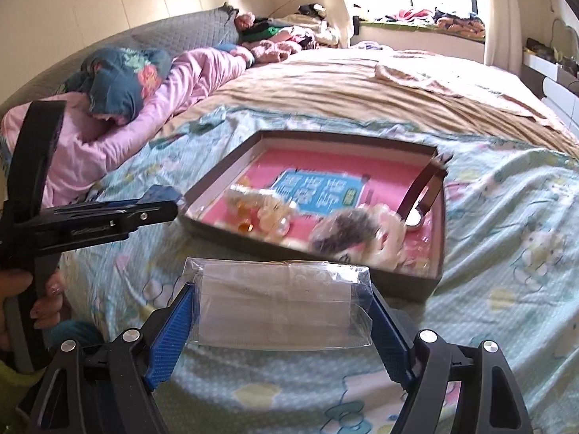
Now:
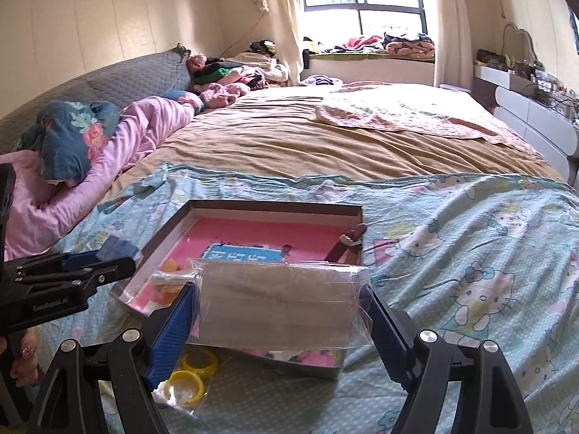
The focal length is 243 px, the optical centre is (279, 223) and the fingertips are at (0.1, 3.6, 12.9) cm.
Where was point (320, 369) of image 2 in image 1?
[414, 283]
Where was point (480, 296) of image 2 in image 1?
[541, 244]
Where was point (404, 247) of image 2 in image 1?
[475, 188]
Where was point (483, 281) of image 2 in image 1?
[541, 232]
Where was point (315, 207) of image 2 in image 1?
[392, 143]
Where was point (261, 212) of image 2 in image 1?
[336, 143]
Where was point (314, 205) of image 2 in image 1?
[390, 141]
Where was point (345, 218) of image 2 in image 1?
[420, 157]
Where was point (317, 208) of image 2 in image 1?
[393, 144]
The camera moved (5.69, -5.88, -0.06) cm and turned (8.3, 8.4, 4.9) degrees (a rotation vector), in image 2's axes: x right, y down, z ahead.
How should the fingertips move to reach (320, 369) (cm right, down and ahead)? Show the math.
Same point in image 1: (414, 283)
Lens distortion: too large to triangulate
Depth by eye ≈ 17.2 cm
Right of the camera ≈ 3.4 cm
Down from the camera ≈ 12.0 cm
From the fingertips = (right, down, depth) − fingertips = (3.4, 12.0, 17.2) − (0.1, 3.6, 12.9) = (3.3, 8.4, 4.3) cm
Would the fingertips close on that exact spot? no
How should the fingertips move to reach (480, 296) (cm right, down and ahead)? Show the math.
Same point in image 1: (541, 244)
Lens distortion: too large to triangulate
Depth by eye ≈ 19.9 cm
Right of the camera ≈ 23.3 cm
Down from the camera ≈ 8.5 cm
From the fingertips = (right, down, depth) − fingertips = (23.3, 8.5, 19.9) − (0.1, 3.6, 12.9) = (23.2, 4.9, 7.0) cm
Would the fingertips close on that exact spot? no
